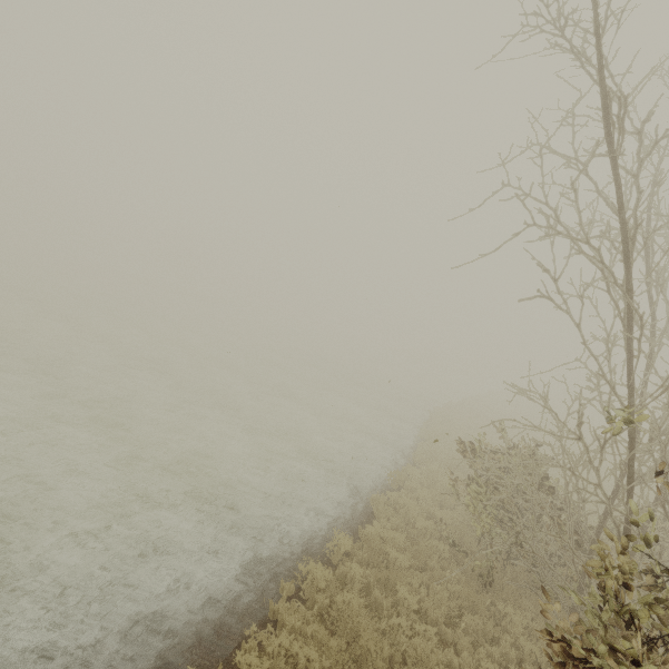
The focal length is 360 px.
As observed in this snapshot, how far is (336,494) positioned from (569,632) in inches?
324

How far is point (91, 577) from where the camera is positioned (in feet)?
21.4

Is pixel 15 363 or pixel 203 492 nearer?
pixel 203 492

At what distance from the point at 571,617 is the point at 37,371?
19.5 meters

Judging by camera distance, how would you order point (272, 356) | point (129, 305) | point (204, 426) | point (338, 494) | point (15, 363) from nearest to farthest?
point (338, 494), point (204, 426), point (15, 363), point (272, 356), point (129, 305)

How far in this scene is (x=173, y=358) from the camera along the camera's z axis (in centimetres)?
2310

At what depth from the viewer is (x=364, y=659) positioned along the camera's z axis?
5.81m

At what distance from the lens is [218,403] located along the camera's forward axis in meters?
17.6

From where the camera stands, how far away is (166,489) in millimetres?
9898

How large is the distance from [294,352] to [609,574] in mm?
34787

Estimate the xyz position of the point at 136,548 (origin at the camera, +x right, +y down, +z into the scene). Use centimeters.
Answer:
(-420, 454, 748)

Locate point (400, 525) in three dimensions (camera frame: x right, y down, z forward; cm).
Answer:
(184, 541, 1004)

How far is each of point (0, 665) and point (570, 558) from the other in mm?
8757

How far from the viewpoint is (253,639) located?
5.93m

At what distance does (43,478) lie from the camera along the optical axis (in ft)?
29.6

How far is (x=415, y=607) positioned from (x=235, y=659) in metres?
3.44

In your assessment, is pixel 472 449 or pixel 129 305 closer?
pixel 472 449

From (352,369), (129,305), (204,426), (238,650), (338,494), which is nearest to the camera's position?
(238,650)

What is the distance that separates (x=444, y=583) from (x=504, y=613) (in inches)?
56.9

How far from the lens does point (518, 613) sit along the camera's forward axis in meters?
8.02

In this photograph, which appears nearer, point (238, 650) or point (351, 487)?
point (238, 650)
